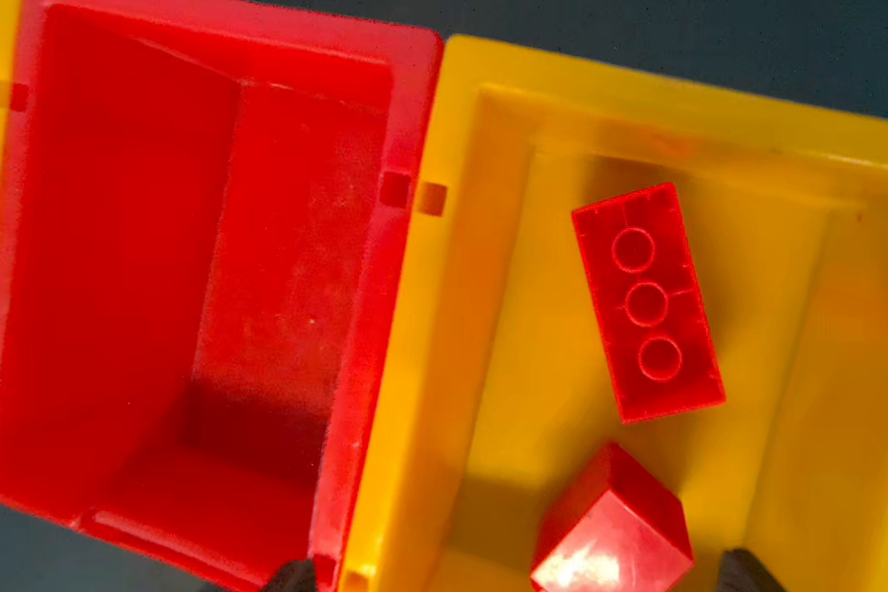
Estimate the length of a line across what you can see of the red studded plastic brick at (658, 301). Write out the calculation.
Physical span ≈ 2.9 cm
Edges: (597, 316), (699, 292)
Span in the image = √((699 - 597)² + (316 - 292)²) = 105 px
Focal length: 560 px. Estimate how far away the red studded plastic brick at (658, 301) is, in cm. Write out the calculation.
Depth = focal length · physical span / span in the image = 560 · 2.9 / 105 = 15.5 cm
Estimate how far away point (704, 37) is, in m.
0.182
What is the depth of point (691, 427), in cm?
18.7
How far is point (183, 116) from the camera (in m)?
0.195
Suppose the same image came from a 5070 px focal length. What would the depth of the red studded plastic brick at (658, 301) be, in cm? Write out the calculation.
Depth = focal length · physical span / span in the image = 5070 · 2.9 / 105 = 140.0 cm
